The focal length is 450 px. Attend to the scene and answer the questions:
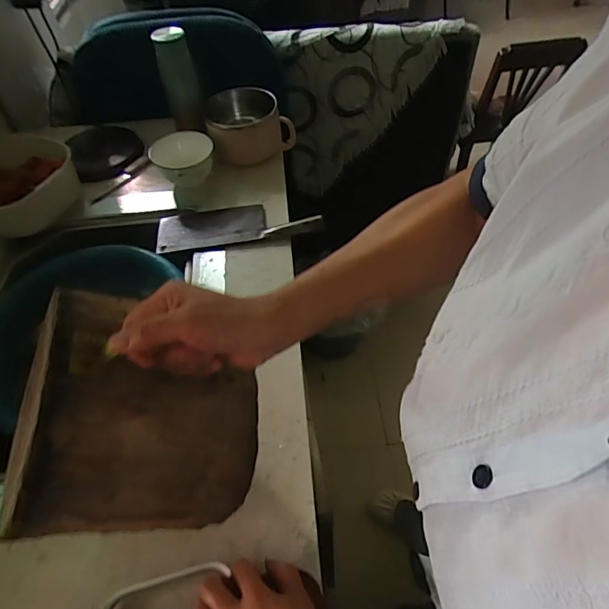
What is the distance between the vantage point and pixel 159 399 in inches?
12.88

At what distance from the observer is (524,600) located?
17.1 cm

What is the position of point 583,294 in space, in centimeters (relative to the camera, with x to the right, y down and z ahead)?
(11.3, -0.4, 18.1)

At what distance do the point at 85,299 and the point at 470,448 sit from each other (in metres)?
0.298

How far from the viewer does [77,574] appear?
451 mm

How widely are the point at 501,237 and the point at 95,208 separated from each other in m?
0.758

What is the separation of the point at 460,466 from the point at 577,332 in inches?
3.39

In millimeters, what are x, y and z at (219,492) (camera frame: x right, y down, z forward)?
(-68, 149, 356)

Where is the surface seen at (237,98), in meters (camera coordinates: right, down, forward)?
(-0.130, -0.400, 0.872)

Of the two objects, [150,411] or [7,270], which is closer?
[150,411]

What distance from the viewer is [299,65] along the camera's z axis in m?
1.019

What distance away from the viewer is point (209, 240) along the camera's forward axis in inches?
29.08

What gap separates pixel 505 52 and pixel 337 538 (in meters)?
1.482

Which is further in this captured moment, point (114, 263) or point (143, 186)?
point (143, 186)

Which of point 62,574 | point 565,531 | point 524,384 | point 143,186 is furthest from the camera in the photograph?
point 143,186

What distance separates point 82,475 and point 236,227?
50.9cm

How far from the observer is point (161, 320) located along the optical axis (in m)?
0.302

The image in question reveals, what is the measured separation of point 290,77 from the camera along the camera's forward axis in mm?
1035

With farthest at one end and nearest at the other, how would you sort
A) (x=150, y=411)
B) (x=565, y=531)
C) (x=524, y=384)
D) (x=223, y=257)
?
(x=223, y=257)
(x=150, y=411)
(x=524, y=384)
(x=565, y=531)

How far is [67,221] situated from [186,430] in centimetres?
62.6

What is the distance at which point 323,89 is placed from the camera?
104.9cm

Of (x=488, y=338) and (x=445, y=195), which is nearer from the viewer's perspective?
(x=488, y=338)

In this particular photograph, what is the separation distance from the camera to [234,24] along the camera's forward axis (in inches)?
34.94
